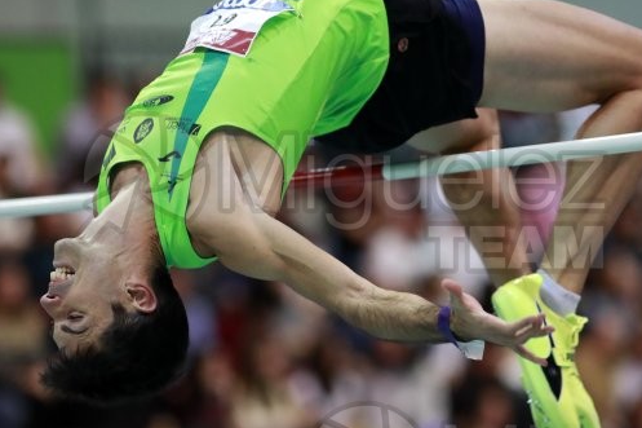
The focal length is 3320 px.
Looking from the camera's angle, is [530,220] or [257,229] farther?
[530,220]

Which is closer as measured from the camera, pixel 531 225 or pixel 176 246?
pixel 176 246

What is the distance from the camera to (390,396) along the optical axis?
778 inches

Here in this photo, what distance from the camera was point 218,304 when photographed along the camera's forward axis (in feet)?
68.2

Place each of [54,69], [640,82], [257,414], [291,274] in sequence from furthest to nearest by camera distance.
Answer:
[54,69] → [257,414] → [640,82] → [291,274]

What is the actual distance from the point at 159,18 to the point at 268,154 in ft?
63.3

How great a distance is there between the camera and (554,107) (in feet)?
36.4

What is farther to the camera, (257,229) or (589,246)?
(589,246)

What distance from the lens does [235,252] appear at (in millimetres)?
9128

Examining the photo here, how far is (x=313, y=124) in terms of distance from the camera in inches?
398

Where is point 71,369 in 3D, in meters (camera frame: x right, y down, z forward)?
(-0.73, 0.45, 9.70)

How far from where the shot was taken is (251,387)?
19322 millimetres

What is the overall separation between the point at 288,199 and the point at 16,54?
4.14 meters

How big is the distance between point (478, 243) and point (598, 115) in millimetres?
957

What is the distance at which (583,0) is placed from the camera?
31377 mm

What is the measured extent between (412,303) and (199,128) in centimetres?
123

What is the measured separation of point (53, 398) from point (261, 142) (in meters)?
8.85

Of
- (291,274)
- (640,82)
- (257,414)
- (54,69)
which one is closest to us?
(291,274)

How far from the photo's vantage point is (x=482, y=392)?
19217 mm

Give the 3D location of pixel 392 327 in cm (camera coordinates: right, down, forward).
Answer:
(18, 30, 863)

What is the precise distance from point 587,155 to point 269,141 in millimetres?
1351

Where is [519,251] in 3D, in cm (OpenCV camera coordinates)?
(71, 13, 1176)

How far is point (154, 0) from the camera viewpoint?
28942mm
